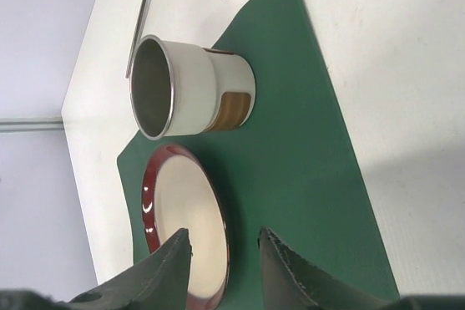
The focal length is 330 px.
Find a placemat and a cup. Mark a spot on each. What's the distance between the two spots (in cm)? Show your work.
Placemat: pixel (283, 172), depth ≈ 26.6 cm
Cup: pixel (190, 88), depth ≈ 23.2 cm
Offset in the image plane ≈ 9.2 cm
Depth offset = 26.6 - 23.2 = 3.4 cm
Straight-line distance = sqrt(offset in the image plane^2 + depth offset^2) = sqrt(9.2^2 + 3.4^2) = 9.8 cm
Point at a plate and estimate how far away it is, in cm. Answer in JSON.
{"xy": [179, 199], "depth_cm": 39.5}
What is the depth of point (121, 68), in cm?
50.9
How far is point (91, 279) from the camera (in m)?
0.93
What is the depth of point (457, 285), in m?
0.17
